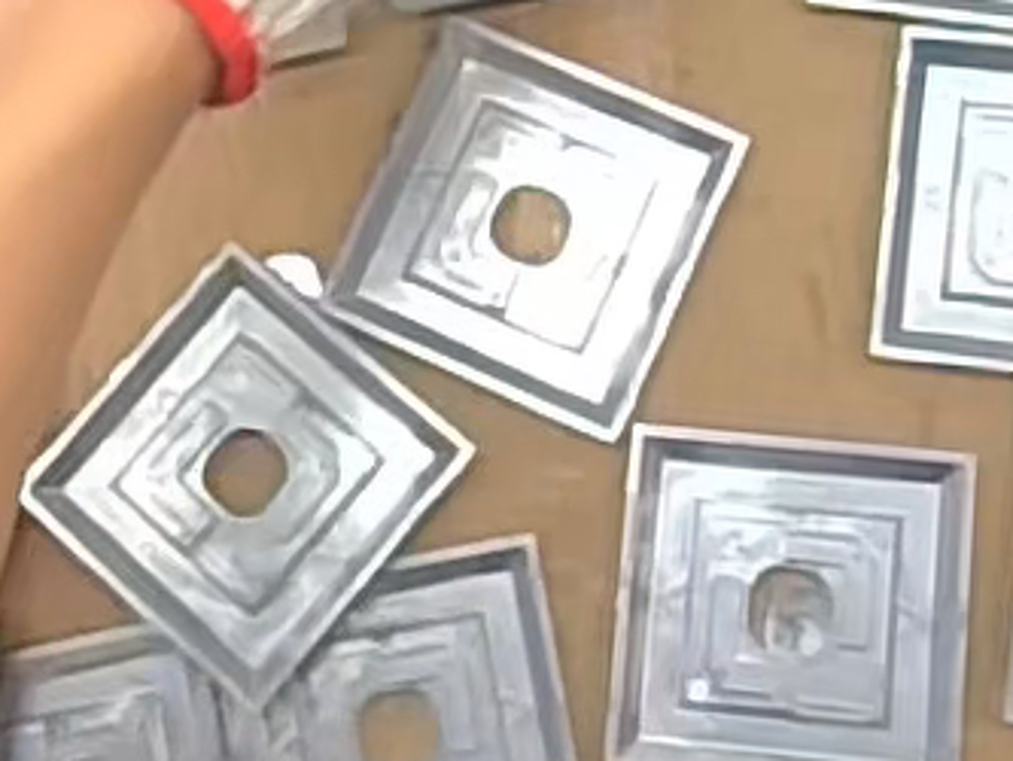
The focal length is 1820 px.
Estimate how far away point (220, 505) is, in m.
0.49
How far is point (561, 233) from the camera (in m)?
0.50
